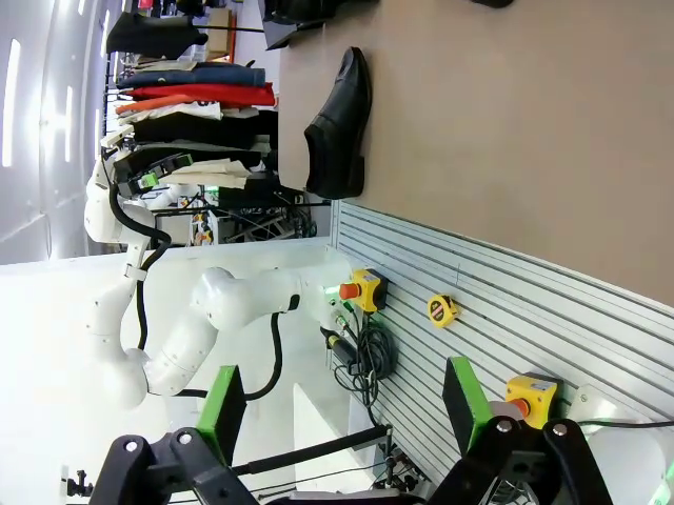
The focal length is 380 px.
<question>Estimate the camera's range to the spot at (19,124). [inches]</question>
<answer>The spot at (19,124) sits about 118.0in away.</answer>
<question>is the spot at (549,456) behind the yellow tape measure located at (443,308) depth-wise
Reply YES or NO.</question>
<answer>NO.</answer>
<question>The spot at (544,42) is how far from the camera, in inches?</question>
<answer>It's roughly 12.4in from the lens.</answer>
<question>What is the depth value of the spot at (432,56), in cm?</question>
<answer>Approximately 47.3cm.</answer>
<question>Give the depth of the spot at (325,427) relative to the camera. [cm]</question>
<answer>Approximately 112.6cm.</answer>
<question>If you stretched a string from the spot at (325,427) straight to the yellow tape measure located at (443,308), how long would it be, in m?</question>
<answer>Approximately 0.663m.</answer>
